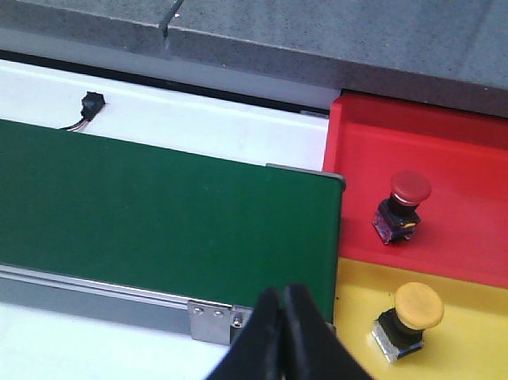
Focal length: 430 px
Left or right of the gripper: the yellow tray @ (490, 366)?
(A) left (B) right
(B)
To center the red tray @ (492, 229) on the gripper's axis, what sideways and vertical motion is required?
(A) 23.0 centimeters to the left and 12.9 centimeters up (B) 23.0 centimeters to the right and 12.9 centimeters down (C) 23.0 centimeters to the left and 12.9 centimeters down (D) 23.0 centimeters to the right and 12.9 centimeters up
(B)
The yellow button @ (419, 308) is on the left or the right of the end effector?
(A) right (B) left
(A)
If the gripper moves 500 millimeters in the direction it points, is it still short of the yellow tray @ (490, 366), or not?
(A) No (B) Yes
(A)
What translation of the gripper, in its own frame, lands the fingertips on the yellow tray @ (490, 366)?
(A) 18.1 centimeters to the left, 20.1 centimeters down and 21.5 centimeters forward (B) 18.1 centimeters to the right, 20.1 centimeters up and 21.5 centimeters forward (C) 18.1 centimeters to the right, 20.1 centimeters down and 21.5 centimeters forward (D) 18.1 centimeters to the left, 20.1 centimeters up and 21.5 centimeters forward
(C)
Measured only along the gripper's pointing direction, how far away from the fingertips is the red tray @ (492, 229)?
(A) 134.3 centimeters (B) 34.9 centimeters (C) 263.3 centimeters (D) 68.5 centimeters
(B)
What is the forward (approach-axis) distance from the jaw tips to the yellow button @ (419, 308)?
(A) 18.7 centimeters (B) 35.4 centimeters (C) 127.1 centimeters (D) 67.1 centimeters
(A)
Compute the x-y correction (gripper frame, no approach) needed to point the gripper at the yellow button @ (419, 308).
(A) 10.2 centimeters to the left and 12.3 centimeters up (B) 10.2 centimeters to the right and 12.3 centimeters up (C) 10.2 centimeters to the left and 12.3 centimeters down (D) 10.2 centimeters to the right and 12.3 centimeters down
(D)
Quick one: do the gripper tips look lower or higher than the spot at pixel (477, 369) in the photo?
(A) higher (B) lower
(A)
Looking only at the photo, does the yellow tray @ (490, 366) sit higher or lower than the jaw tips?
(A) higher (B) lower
(B)
